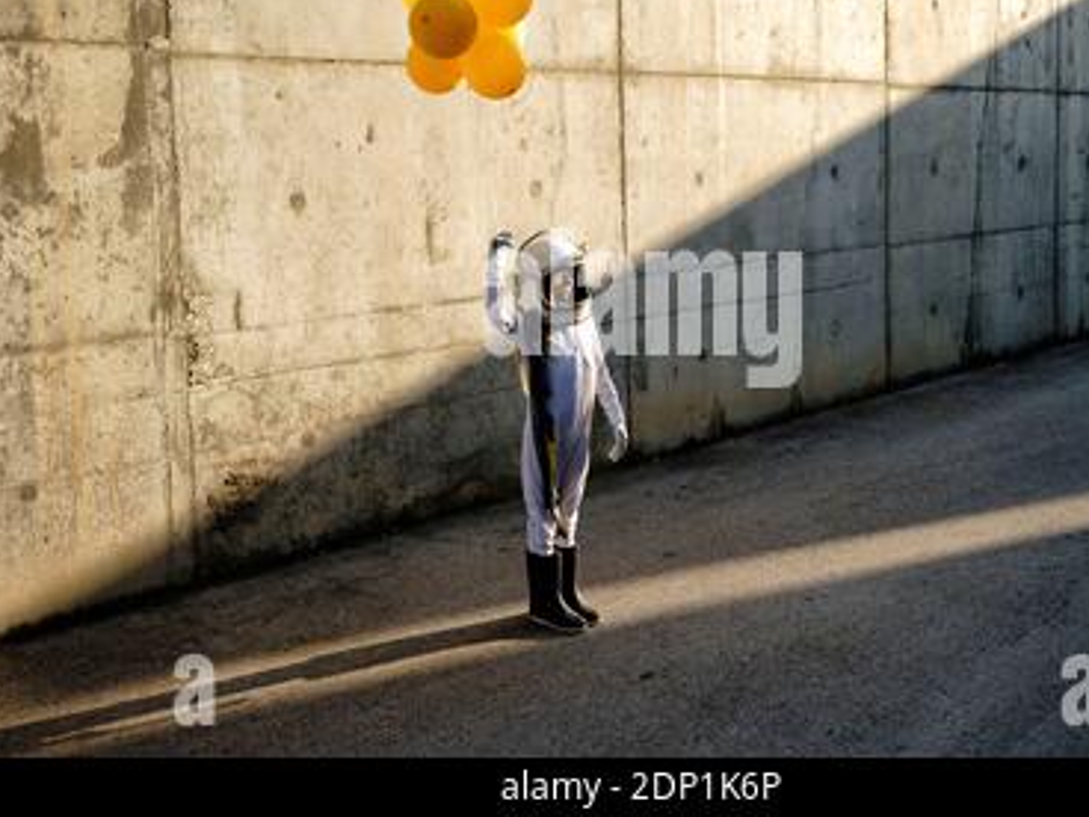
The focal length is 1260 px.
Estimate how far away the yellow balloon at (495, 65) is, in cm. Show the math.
Endpoints: (495, 30), (495, 100)
Physical size ≈ 30.0 cm
Apparent size = 100 − 30 = 70 px
Distance = focal length × physical size / apparent size = 1260 × 30.0 / 70 = 540.0 cm
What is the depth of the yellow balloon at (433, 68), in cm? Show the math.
Endpoints: (406, 71), (462, 71)
Physical size ≈ 24.2 cm
Apparent size = 462 − 406 = 56 px
Distance = focal length × physical size / apparent size = 1260 × 24.2 / 56 = 544.5 cm
